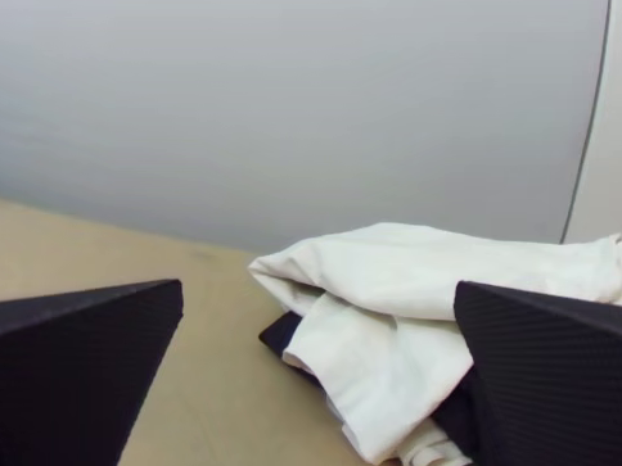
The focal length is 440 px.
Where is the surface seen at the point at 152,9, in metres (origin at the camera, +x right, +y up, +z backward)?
(-0.218, 0.296, -0.513)

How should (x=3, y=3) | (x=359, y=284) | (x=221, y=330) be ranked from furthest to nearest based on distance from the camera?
(x=3, y=3)
(x=221, y=330)
(x=359, y=284)

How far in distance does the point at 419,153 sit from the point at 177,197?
0.35 m

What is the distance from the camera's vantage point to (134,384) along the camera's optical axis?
3.29 inches

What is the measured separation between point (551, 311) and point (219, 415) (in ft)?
0.83

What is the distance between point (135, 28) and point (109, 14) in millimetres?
46

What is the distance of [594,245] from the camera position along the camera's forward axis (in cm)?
30.2

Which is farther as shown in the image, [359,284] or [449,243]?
[449,243]

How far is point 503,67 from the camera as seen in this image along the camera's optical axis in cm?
60.4

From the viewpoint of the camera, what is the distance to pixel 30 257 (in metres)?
0.40

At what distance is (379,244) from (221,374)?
158mm

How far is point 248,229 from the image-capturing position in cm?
62.8

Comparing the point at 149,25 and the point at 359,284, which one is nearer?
the point at 359,284

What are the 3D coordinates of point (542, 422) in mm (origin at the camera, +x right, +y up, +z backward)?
(42, -36, -68)

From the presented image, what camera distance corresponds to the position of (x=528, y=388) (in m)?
0.07

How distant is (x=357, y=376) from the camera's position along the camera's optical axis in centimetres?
27.6

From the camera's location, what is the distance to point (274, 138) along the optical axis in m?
0.59

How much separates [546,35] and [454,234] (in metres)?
0.45

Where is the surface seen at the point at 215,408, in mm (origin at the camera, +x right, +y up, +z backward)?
(-65, -121, -279)

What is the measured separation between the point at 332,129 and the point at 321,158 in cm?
4.4

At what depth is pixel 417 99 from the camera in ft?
1.98

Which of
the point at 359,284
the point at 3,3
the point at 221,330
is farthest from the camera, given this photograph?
the point at 3,3
